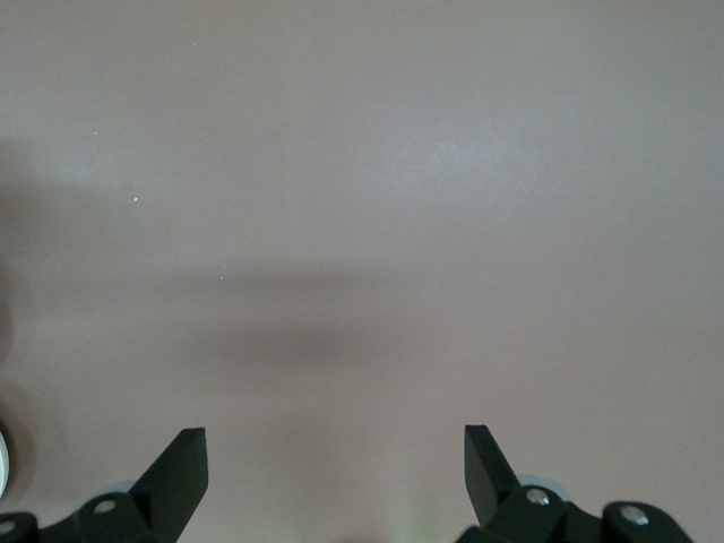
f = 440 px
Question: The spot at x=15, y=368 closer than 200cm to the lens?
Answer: yes

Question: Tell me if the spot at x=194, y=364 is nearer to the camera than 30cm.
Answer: no

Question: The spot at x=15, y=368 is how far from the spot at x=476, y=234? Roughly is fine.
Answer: roughly 71cm

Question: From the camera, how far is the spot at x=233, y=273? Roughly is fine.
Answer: roughly 62cm

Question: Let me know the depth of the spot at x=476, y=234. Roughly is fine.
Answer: roughly 59cm

